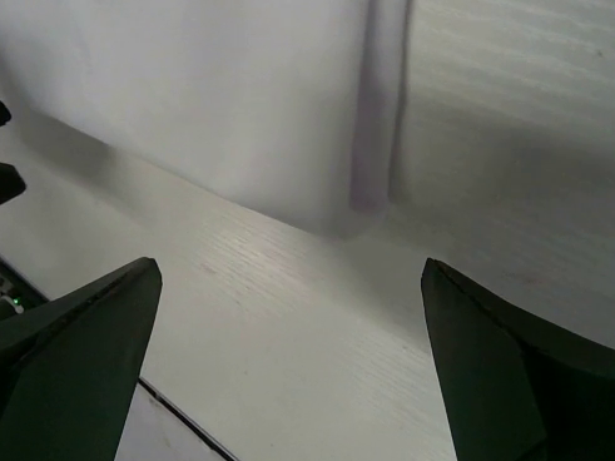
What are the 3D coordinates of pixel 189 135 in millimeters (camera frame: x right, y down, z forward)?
(-51, -41, 211)

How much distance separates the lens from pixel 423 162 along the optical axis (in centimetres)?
14.7

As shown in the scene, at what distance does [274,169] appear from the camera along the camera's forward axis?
0.619 feet

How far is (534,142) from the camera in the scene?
0.405 feet

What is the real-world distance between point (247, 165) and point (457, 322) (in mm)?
110

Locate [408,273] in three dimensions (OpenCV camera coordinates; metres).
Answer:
(0.036, 0.015, 0.175)

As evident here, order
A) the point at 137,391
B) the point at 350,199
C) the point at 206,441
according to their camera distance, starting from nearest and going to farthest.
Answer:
1. the point at 350,199
2. the point at 206,441
3. the point at 137,391

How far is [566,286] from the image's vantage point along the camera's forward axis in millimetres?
139

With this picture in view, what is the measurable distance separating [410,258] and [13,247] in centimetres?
47.1

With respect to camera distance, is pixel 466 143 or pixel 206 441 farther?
pixel 206 441

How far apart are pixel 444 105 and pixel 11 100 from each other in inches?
11.60

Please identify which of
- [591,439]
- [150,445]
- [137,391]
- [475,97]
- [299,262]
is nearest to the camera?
[591,439]

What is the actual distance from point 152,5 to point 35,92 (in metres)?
0.138

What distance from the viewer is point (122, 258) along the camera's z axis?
33.2 cm

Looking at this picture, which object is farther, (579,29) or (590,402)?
(579,29)

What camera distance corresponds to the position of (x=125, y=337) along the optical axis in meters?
0.124

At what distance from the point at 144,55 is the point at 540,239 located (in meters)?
0.167

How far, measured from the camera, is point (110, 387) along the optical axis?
115 millimetres

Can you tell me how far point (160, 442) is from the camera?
513 mm

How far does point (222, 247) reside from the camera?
0.800ft

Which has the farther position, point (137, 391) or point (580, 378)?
point (137, 391)

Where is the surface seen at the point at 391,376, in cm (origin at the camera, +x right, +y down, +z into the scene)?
(3.6, 6.3, 21.3)

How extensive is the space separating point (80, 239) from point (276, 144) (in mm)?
243
